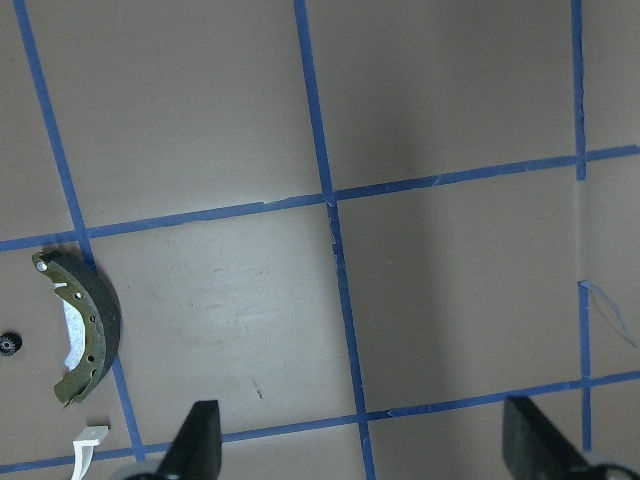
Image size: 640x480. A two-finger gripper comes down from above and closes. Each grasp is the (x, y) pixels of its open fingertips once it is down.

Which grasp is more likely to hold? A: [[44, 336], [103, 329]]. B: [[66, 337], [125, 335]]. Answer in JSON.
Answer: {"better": "B", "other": "finger_hits_object"}

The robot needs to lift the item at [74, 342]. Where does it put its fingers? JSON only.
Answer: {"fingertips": [[61, 326], [128, 324]]}

